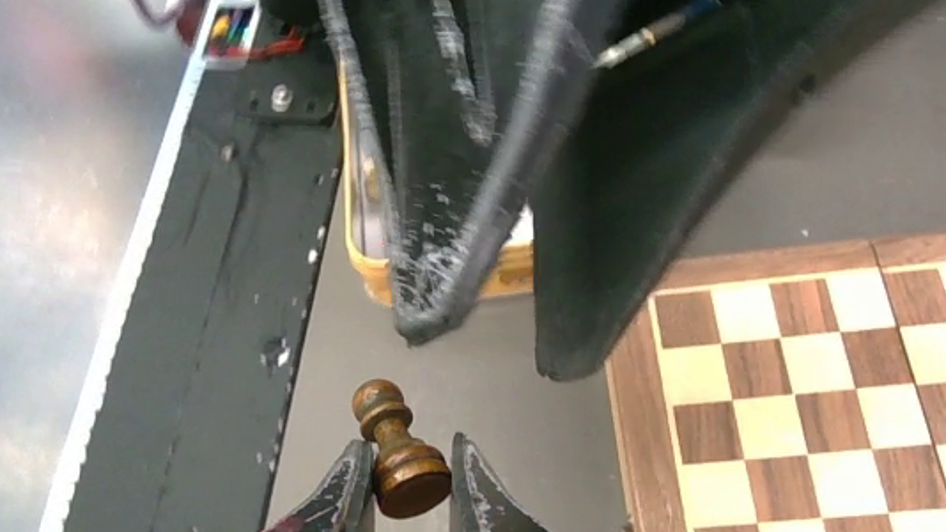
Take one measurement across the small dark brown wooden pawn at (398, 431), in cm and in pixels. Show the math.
Real span ≈ 2.9 cm
Edges: (384, 380), (421, 514)
Span in the image = √((421 − 384)² + (514 − 380)²) = 139 px
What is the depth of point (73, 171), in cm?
47.9
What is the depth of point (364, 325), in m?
0.416
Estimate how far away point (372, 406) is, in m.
0.140
